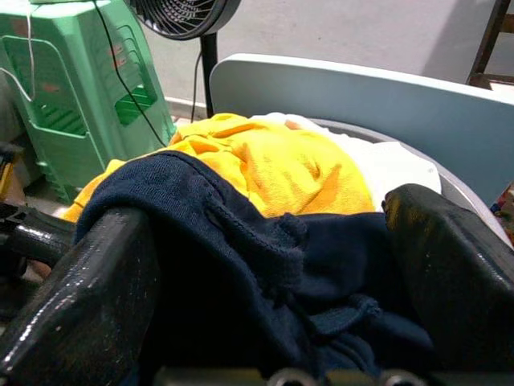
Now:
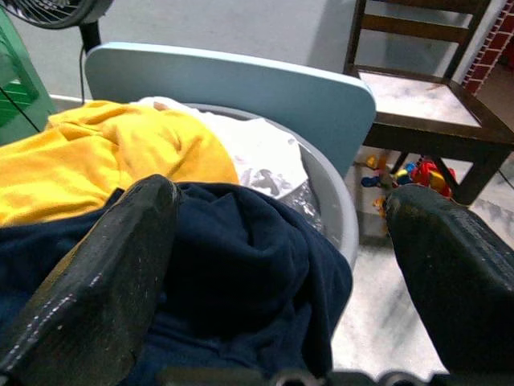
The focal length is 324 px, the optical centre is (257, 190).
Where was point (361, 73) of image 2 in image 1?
[492, 84]
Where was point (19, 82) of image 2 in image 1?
[143, 86]
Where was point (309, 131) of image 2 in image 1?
[447, 157]
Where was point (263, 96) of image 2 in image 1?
[396, 115]
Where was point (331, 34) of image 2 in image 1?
[456, 40]
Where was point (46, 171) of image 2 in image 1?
hidden
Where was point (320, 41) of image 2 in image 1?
[441, 47]
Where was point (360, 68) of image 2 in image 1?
[492, 78]
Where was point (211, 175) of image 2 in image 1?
[349, 208]
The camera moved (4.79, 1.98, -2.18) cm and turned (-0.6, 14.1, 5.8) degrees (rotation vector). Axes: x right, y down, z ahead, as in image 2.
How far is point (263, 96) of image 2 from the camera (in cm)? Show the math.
Same point in image 1: (396, 115)
Lens distortion: small
Corrected for the turn = (396, 115) rotated by (0.6, -14.1, -5.8) degrees = (302, 108)
Parallax in x = 302 − 263 = 39 px
Pixels from centre = 302 − 257 = 45 px
Depth = (focal length × move right − pixels from centre × move ahead) ÷ parallax = (324 × 4.79 − 45 × (-2.18)) ÷ 39 = (1551.96 − (-98.1)) ÷ 39 = 1650.06 ÷ 39 = 42.3 cm
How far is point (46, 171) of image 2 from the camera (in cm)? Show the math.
Same point in image 1: hidden, so can't triangulate
Estimated depth ≈ 27.6 cm
